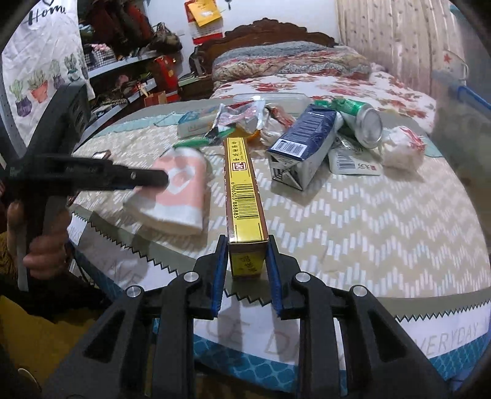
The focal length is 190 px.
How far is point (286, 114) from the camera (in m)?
0.263
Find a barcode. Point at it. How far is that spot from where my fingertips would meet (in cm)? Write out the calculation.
Where the fingertips would meet: at (246, 250), depth ≈ 12.9 cm
Barcode: at (244, 205), depth ≈ 12.2 cm
Ahead = object depth − fingertip depth = 12.2 − 12.9 = -0.7 cm
Right of the fingertips ≈ -0.1 cm
Down from the fingertips ≈ -3.2 cm
Straight-line distance = √(ahead² + right² + down²) = √((-0.7)² + (-0.1)² + (-3.2)²) = 3.3 cm
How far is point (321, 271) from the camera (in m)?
0.140
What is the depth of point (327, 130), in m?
0.203
